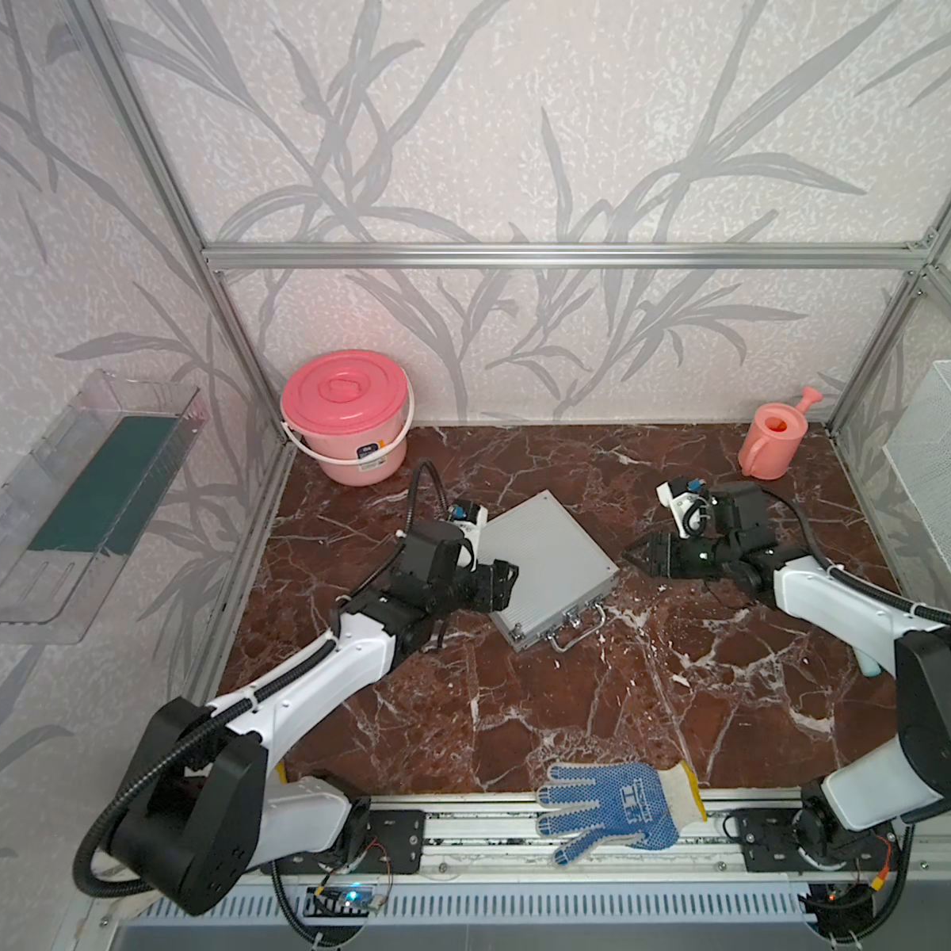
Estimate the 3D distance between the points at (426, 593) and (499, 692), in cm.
30.0
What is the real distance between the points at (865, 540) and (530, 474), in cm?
62.6
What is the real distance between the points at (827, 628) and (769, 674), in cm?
33.8
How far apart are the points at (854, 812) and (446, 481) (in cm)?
81.1
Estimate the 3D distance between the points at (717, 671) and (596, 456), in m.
0.47
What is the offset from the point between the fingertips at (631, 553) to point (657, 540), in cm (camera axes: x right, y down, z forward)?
2.3, -3.0, -8.4
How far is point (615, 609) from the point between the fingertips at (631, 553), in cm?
12.5
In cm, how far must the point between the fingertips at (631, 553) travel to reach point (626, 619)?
13.0
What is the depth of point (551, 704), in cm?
86.6
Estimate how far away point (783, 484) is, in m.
1.14
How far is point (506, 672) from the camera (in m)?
0.90
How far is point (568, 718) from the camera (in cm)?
85.8
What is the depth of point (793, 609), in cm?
64.6
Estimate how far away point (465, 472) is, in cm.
115.8
